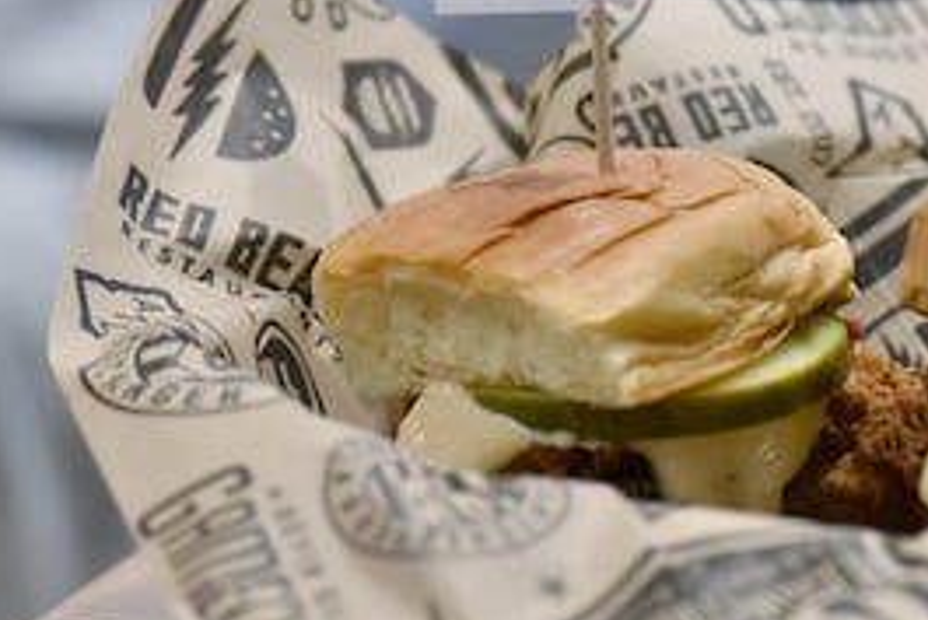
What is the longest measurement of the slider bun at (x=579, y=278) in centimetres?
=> approx. 7.0cm
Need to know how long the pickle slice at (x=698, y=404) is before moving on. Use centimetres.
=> approx. 5.0cm
